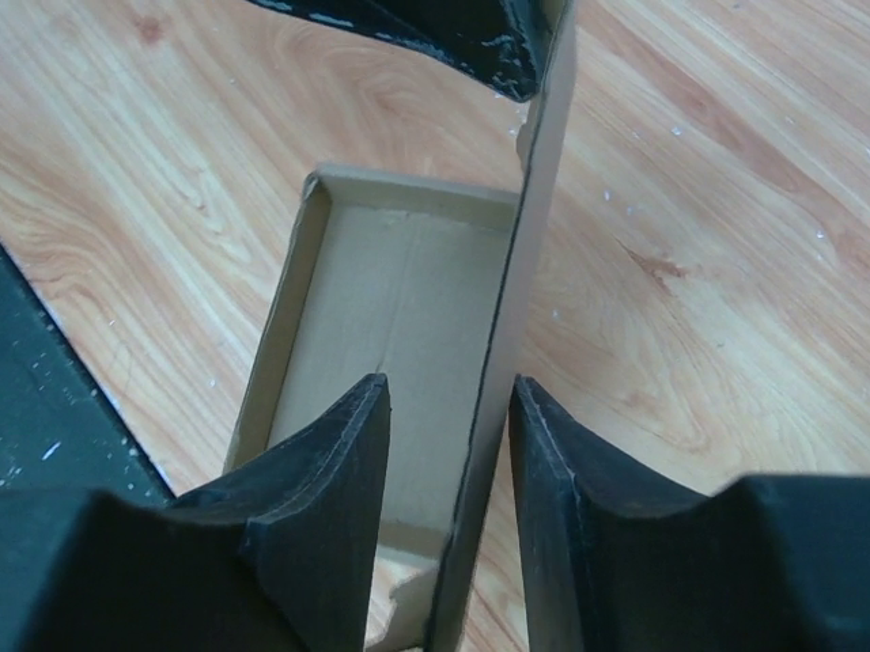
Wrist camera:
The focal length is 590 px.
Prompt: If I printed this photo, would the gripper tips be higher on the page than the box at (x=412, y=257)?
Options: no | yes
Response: no

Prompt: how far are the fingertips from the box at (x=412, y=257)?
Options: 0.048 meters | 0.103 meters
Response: 0.103 meters

